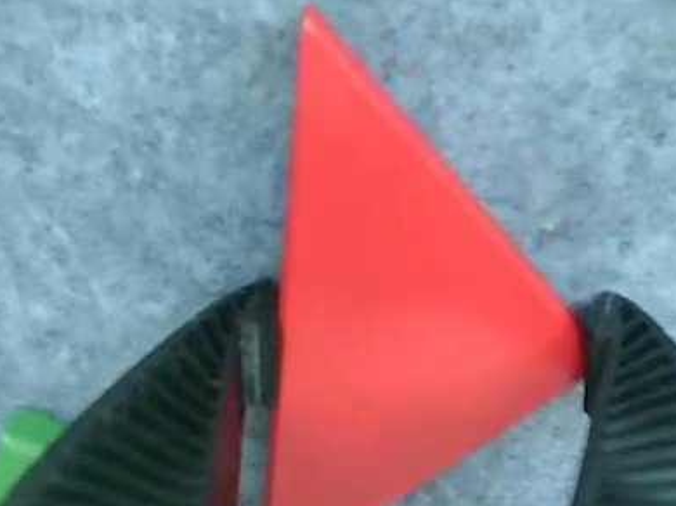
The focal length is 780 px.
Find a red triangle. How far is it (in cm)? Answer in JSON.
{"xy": [427, 335], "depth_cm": 10.9}
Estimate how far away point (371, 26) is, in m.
0.10
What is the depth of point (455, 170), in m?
0.11
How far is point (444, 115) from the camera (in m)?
0.11
